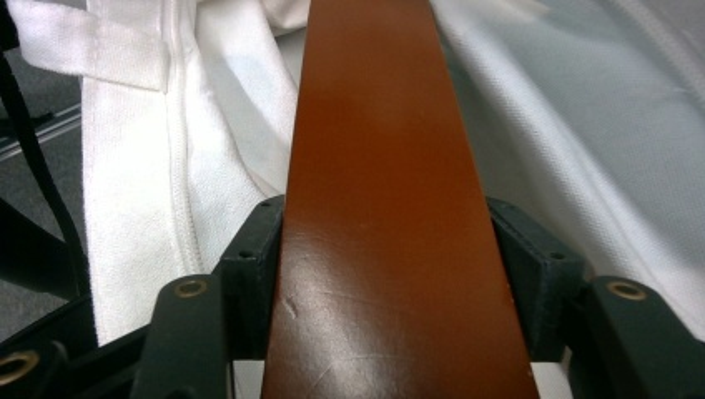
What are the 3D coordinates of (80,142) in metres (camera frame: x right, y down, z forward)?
(-0.811, -0.170, 1.072)

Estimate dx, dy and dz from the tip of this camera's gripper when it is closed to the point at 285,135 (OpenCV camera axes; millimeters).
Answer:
(-39, -36, 52)

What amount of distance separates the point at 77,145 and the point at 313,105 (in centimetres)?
125.6

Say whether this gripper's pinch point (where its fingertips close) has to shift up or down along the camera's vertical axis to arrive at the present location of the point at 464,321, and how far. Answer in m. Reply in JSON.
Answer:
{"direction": "down", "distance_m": 0.018}

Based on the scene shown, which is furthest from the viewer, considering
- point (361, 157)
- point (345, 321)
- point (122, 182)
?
point (122, 182)

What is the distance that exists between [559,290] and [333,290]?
0.044 metres

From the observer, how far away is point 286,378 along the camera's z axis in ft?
0.211

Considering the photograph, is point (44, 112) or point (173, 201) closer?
point (173, 201)

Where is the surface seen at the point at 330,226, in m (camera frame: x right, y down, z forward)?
(-0.005, 0.006, 0.083)

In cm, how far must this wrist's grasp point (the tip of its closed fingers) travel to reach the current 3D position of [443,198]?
2.7

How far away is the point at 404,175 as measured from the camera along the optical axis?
93mm

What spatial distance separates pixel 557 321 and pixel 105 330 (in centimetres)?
11.7

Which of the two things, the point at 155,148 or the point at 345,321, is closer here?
the point at 345,321

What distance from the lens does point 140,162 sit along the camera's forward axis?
0.421 feet

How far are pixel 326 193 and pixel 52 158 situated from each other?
130.8 cm

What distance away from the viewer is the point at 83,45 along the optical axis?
0.133 m

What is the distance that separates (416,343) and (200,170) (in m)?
0.101

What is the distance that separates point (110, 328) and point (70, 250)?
1.105 ft

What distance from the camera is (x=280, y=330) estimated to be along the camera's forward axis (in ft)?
0.228

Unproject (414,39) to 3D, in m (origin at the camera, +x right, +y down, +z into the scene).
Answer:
(0.026, -0.067, 0.151)

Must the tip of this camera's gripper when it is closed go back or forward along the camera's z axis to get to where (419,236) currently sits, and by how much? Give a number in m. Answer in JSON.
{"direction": "back", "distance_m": 0.029}

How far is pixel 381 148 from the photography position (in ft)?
0.321

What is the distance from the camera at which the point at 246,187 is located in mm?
134

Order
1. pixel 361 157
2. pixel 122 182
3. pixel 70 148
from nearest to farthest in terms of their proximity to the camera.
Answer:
pixel 361 157
pixel 122 182
pixel 70 148

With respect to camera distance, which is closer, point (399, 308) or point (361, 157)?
point (399, 308)

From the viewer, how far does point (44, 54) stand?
5.25 inches

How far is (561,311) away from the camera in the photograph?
0.233 feet
